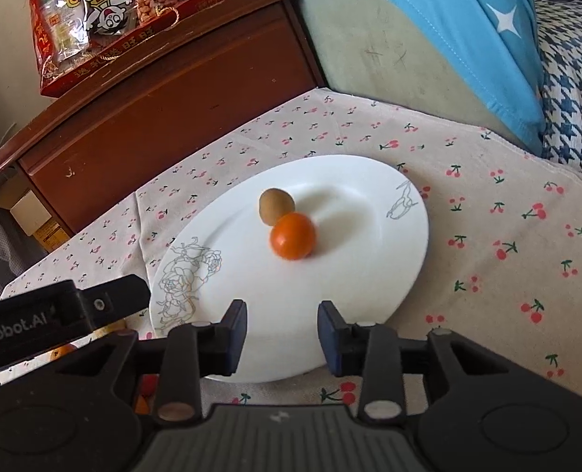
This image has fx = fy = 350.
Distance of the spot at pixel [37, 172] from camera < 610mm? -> yep
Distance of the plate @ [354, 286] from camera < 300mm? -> yep
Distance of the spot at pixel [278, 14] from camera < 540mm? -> yep
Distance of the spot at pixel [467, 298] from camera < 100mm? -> nope
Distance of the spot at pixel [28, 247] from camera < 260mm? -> nope
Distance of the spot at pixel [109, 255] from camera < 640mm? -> yep
